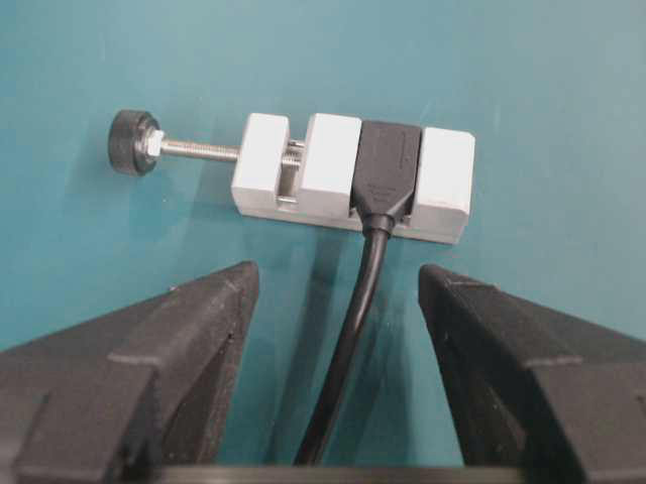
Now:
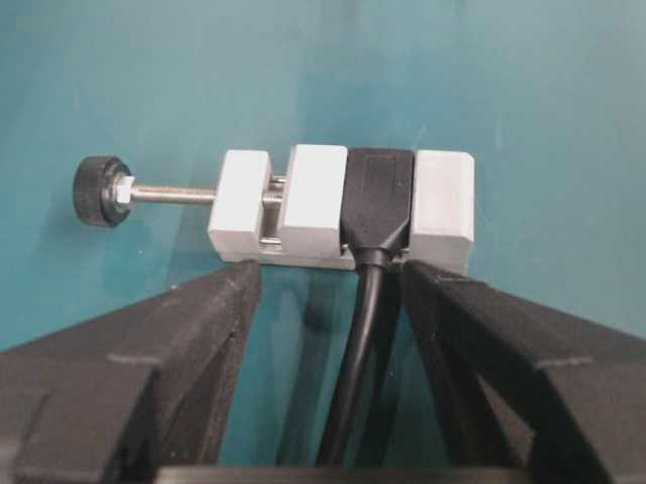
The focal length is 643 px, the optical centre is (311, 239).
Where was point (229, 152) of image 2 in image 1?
[253, 115]
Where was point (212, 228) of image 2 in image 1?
[234, 185]
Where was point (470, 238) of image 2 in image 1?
[467, 211]
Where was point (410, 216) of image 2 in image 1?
[415, 187]
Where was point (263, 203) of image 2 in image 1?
[282, 165]
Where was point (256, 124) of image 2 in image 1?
[276, 88]
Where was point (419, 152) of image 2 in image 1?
[426, 129]
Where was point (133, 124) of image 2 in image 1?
[161, 79]
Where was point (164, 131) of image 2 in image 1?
[189, 88]
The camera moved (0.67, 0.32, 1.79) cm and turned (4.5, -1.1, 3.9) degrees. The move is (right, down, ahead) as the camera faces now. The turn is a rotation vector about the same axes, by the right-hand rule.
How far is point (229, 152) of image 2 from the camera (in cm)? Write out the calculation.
Same point in image 1: (253, 115)
Lens distortion: small
Without the rotation = (253, 115) rotated by (-4.5, 1.1, -3.9) degrees = (260, 171)
Parallax in x = 260 - 229 = 31 px
Pixels from centre = 260 - 311 = -51 px
Depth = (focal length · move right - pixels from centre · move ahead) / parallax = (643 · 0.67 - (-51) · 1.79) / 31 = (430.81 - (-91.29)) / 31 = 522.1 / 31 = 16.8 cm
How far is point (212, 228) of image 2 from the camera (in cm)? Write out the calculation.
Same point in image 1: (234, 185)
Lens distortion: small
Without the rotation = (234, 185) rotated by (-4.5, 1.1, -3.9) degrees = (245, 241)
Parallax in x = 245 - 212 = 33 px
Pixels from centre = 245 - 311 = -66 px
Depth = (focal length · move right - pixels from centre · move ahead) / parallax = (643 · 0.67 - (-66) · 1.79) / 33 = (430.81 - (-118.14)) / 33 = 548.95 / 33 = 16.6 cm
